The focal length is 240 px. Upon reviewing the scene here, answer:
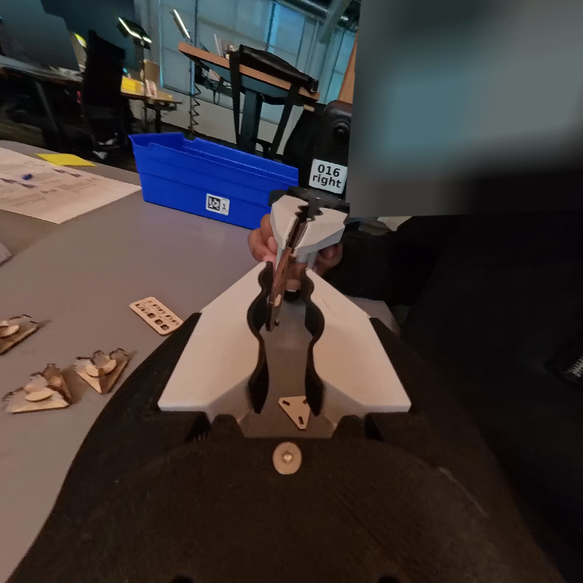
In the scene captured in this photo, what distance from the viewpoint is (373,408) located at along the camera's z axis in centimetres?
6.4

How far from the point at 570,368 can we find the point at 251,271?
8.55 inches

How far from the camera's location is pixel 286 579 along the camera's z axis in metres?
0.037

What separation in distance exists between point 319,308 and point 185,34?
5.432 metres

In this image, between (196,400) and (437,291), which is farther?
(437,291)

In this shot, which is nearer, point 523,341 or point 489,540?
point 489,540

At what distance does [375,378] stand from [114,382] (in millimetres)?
191

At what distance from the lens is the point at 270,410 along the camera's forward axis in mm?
193

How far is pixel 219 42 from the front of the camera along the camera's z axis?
1.900 m

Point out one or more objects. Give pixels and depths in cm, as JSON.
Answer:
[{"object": "small triangular wooden plate", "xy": [294, 410], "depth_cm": 19.5}, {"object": "grey table", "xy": [126, 252], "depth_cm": 30.9}, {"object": "blue bin", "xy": [214, 183], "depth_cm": 42.0}]

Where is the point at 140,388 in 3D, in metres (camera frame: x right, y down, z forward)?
(-0.042, 0.027, 0.068)

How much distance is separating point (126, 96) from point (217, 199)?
3.428 meters

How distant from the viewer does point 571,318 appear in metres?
0.168

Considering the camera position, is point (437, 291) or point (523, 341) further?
point (437, 291)

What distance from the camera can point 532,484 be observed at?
0.160 meters

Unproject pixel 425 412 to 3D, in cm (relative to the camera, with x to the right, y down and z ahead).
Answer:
(3.4, 3.1, 6.3)

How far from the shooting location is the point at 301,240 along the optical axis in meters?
0.154

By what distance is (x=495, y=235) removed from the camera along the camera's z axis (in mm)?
231
